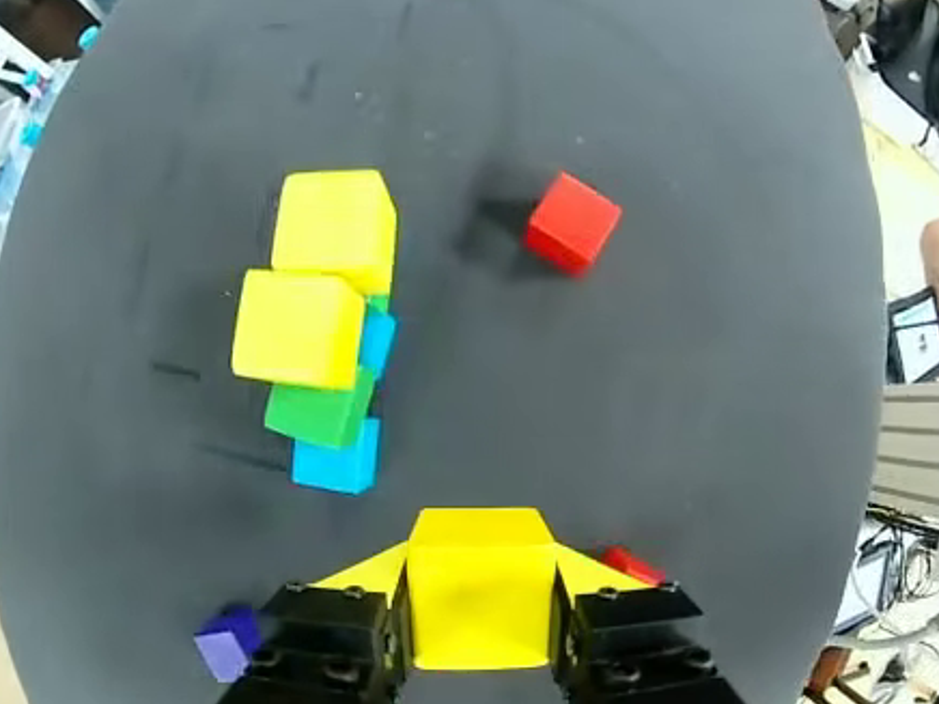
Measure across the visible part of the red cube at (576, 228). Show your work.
Physical span ~ 3.1 cm
Opposite edges: (539, 206), (604, 245)
Span in the image = sqrt((604 - 539)**2 + (245 - 206)**2) = 76 px
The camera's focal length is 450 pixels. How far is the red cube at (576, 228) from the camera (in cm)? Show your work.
Distance from the camera = focal length * physical span / span in the image = 450 * 3.1 / 76 = 18.4 cm
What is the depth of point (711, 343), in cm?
20.7
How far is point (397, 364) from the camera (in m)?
0.206
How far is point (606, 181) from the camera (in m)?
0.210
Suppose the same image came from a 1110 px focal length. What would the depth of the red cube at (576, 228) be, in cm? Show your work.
Distance from the camera = focal length * physical span / span in the image = 1110 * 3.1 / 76 = 45.3 cm
